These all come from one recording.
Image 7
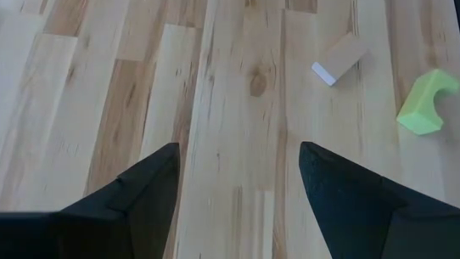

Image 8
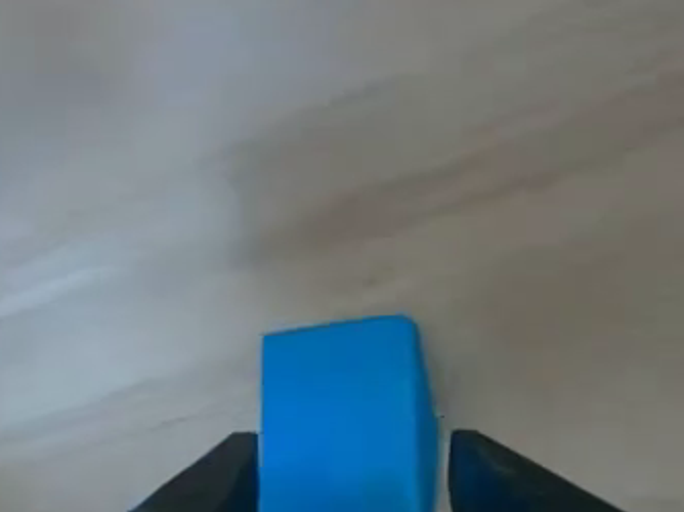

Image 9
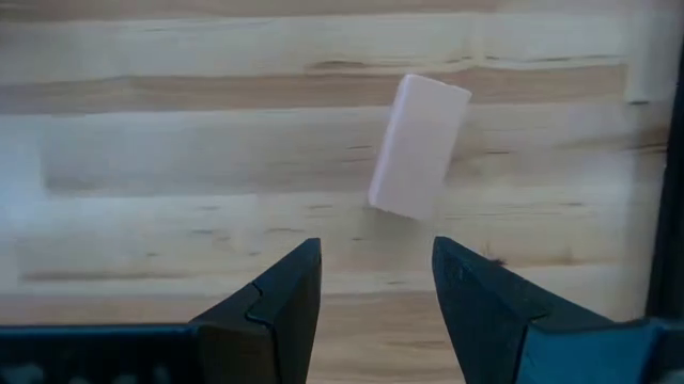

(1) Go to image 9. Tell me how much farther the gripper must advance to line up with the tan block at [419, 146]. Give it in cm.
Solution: 5.5 centimetres.
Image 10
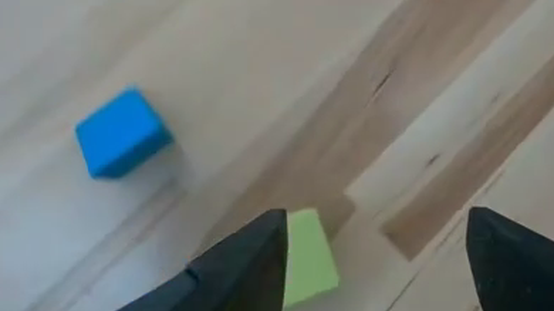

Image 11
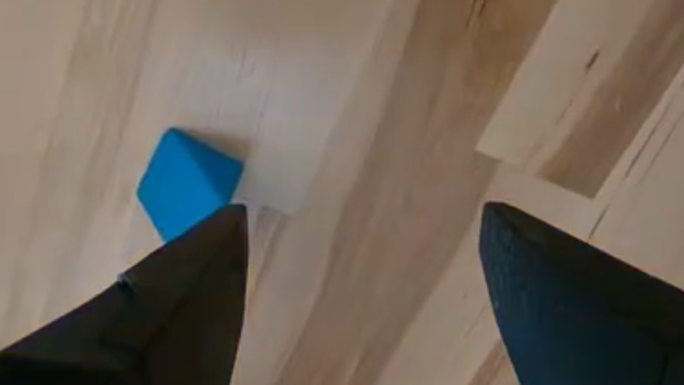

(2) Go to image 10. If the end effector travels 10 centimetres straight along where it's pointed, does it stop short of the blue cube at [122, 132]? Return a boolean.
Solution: False
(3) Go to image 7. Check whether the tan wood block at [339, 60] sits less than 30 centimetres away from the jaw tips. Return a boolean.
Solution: True
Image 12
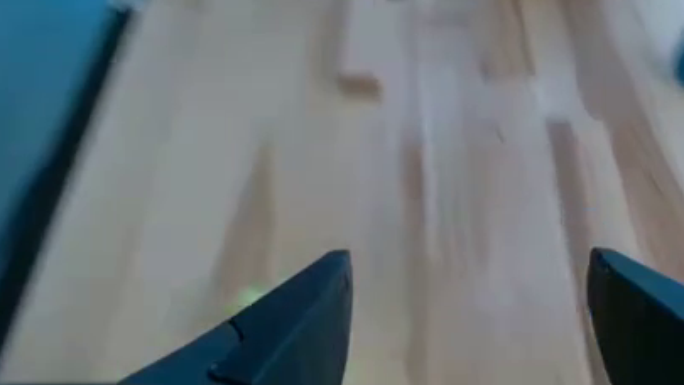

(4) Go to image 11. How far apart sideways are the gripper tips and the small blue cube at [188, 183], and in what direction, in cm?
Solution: Left by 5.1 centimetres.
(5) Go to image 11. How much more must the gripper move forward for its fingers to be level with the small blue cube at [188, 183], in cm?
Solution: 7.2 centimetres.
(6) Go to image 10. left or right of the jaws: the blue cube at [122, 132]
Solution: Left.
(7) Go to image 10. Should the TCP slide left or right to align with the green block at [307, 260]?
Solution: Left.
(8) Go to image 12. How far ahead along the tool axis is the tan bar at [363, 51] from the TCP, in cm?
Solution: 33.7 centimetres.
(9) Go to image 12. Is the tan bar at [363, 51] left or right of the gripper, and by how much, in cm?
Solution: Left by 5.9 centimetres.
